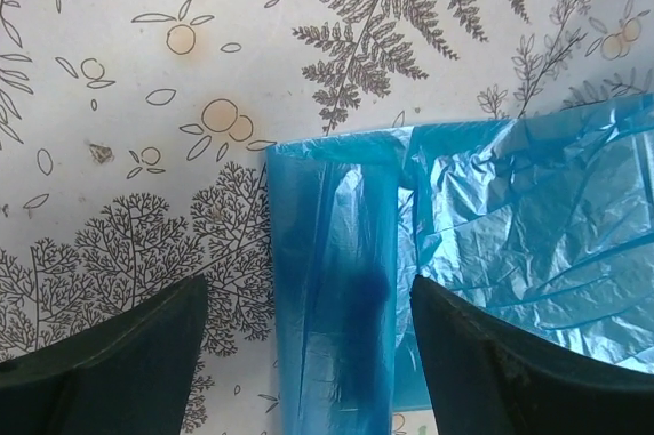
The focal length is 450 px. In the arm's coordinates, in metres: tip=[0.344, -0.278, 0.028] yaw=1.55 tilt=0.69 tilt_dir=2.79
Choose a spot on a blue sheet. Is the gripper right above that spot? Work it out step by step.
Blue sheet: pixel (548, 217)
Where the gripper would land: (308, 286)
Offset right in the picture ≈ 0.102 m
Offset up in the picture ≈ 0.017 m
Picture right, in the arm's axes = (cos(yaw), sin(yaw)) = (cos(1.55), sin(1.55)) = (0.021, 1.000)
Picture up, in the arm's axes = (-sin(yaw), cos(yaw)) = (-1.000, 0.021)
Move = offset right * picture right + offset up * picture up = 0.102 * (0.021, 1.000) + 0.017 * (-1.000, 0.021) = (-0.015, 0.102) m
New position = tip + move = (0.344, -0.278) + (-0.015, 0.102) = (0.329, -0.176) m
Length of the move = sqrt((-0.015)^2 + 0.102^2) = 0.103 m
Lined up (within 0.02 m)? 0.103 >= 0.02, so no
